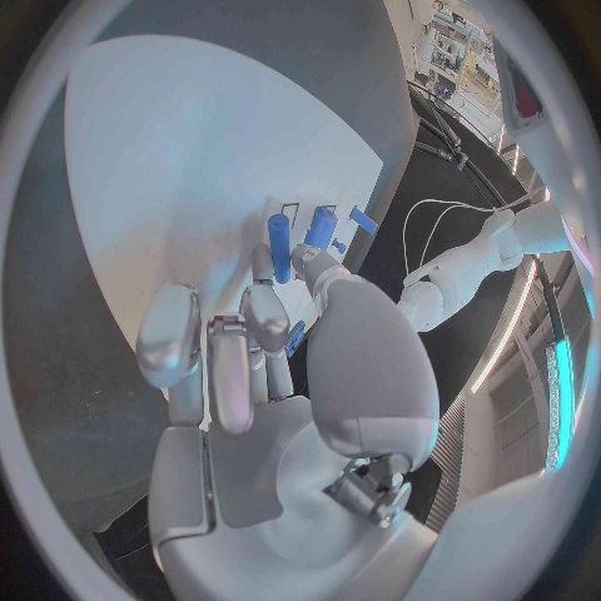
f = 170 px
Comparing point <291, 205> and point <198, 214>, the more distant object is point <291, 205>.
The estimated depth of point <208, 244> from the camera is four inches.
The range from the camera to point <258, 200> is four inches.
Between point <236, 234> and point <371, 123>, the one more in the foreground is point <236, 234>.
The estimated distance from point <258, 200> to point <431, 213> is twenty-seven inches.
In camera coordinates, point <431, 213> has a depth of nineteen inches.
